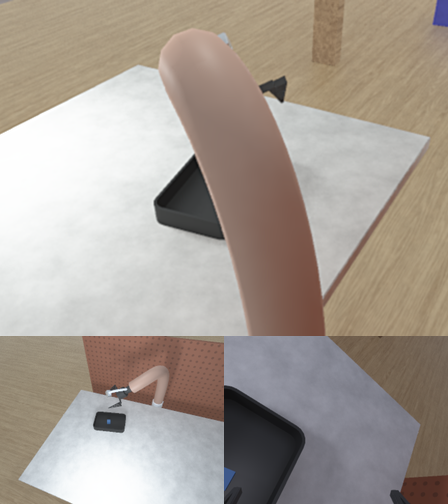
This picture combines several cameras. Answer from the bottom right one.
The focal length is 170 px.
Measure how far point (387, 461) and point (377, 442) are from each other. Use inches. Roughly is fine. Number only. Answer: 2
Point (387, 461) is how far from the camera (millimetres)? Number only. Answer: 394
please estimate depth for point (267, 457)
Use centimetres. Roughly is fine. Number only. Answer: 26
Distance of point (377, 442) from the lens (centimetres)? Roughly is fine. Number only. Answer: 40
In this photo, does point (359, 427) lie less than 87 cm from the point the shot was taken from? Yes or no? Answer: Yes
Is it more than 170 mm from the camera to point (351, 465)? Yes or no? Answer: Yes
